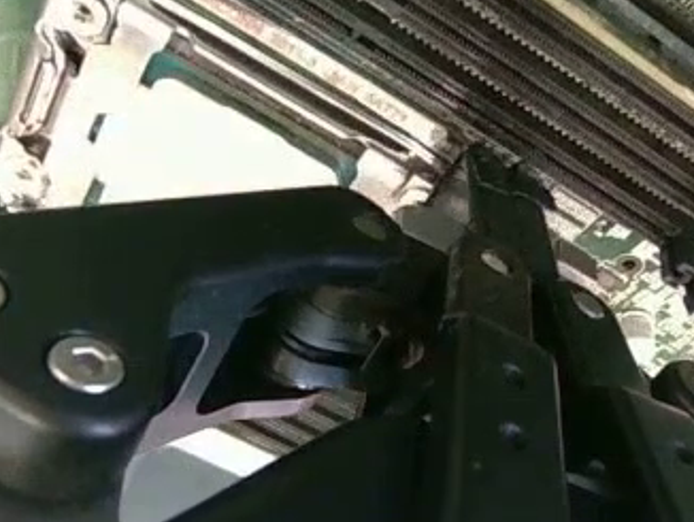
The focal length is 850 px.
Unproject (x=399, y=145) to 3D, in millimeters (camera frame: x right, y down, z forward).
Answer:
(10, -22, 159)

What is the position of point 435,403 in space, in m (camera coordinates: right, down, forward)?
(0.009, 0.014, 0.086)

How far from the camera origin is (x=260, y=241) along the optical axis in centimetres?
9.8

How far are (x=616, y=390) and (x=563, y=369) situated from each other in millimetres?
10

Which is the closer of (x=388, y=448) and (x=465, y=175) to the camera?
(x=388, y=448)

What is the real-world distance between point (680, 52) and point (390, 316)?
67 millimetres

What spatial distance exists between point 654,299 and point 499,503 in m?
0.12

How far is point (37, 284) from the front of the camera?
7.8 cm

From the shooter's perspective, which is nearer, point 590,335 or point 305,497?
point 305,497

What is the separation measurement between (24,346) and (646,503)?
5.9 cm

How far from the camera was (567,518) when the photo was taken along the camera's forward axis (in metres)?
0.07

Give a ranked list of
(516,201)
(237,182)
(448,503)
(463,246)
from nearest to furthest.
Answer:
(448,503)
(463,246)
(516,201)
(237,182)

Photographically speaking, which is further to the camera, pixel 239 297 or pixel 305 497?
pixel 239 297

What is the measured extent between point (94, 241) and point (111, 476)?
2.4cm

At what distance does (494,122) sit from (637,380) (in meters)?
0.06

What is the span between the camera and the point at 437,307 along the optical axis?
0.367ft

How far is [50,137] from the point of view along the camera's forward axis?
172 millimetres

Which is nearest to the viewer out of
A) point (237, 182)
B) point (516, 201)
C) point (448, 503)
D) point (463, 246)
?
point (448, 503)

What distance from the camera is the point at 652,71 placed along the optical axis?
132 millimetres

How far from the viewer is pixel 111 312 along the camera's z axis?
80 millimetres

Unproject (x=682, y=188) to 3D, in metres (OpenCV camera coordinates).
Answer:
(0.062, -0.013, 0.151)

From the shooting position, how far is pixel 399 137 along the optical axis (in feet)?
0.52

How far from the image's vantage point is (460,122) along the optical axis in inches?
6.02
